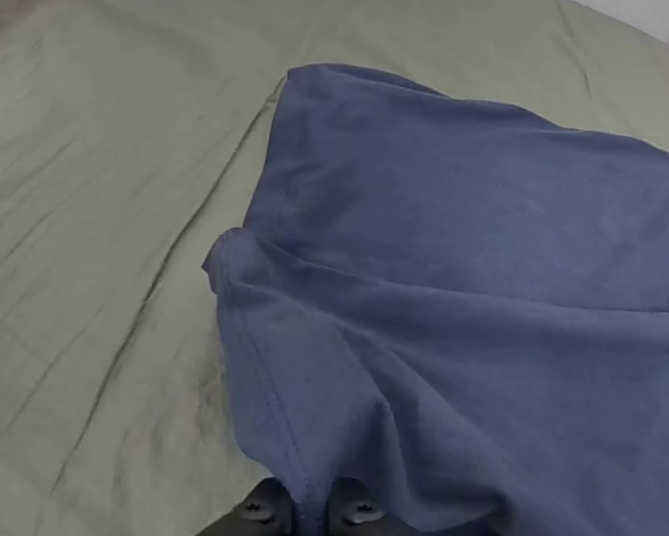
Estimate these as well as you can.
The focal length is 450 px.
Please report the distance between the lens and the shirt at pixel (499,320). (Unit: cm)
19.7

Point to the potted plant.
Not visible

